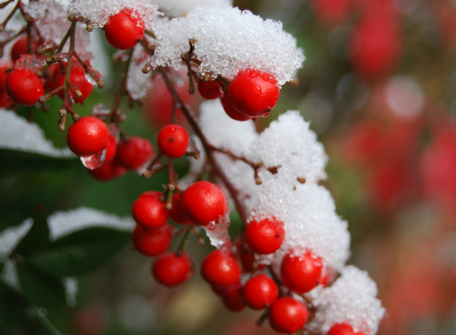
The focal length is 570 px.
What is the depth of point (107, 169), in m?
0.105
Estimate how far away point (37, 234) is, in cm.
10.5
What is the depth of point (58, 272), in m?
0.108
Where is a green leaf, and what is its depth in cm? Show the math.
Pixel: (79, 252)
Edge pixels: (28, 263), (131, 235)
Size in pixels = sqrt((131 - 28)^2 + (263 - 235)^2) = 107 px
Actual size ≈ 2.0 cm
Distance = focal length * actual size / size in pixels = 570 * 2.0 / 107 = 10.7 cm
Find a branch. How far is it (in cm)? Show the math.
Pixel: (205, 144)
Edge pixels: (159, 66), (245, 224)
Size in pixels = sqrt((245 - 159)^2 + (224 - 66)^2) = 180 px
Actual size ≈ 3.2 cm
Distance = focal length * actual size / size in pixels = 570 * 3.2 / 180 = 10.1 cm
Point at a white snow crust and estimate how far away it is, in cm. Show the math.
Pixel: (228, 43)
Edge pixels: (155, 33), (302, 52)
Size in pixels = sqrt((302 - 155)^2 + (52 - 33)^2) = 148 px
Actual size ≈ 2.3 cm
Distance = focal length * actual size / size in pixels = 570 * 2.3 / 148 = 8.9 cm
